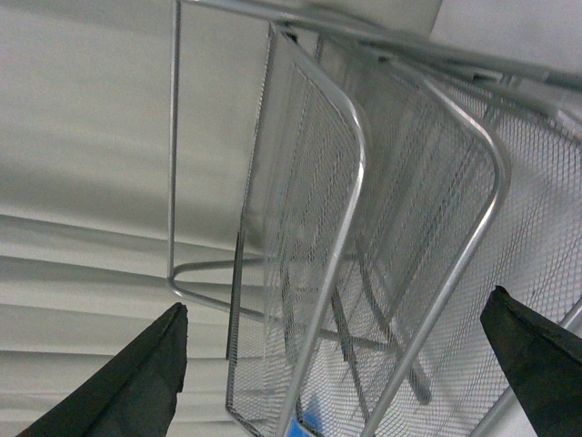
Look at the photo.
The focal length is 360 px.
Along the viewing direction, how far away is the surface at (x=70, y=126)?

40.4 cm

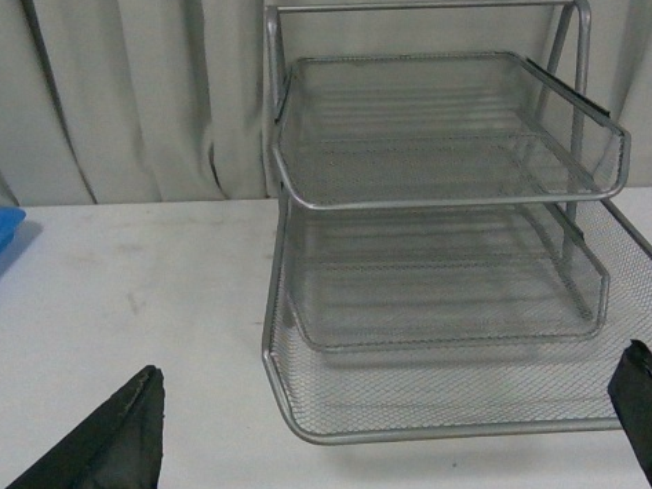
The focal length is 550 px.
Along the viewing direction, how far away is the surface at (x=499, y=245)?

61.0 cm

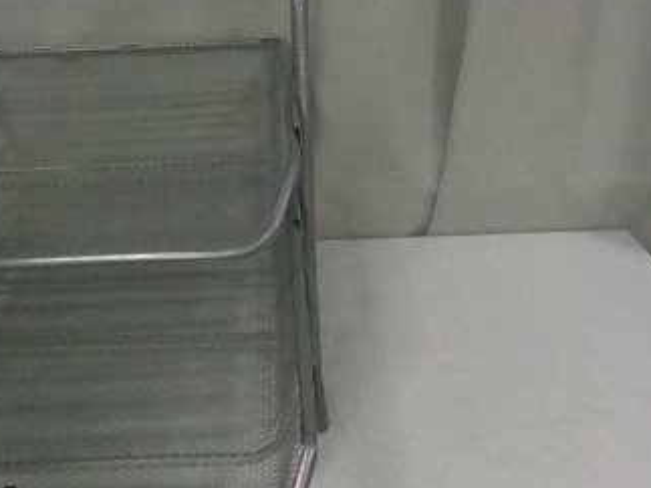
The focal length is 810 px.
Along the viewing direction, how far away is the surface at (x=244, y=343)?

57.5 cm

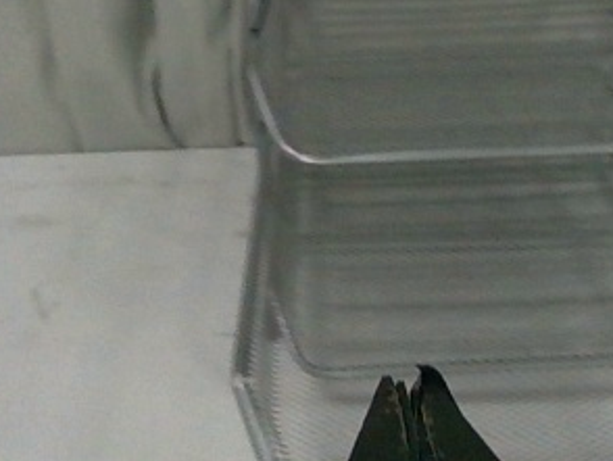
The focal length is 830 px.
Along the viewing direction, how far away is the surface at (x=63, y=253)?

60.3 cm

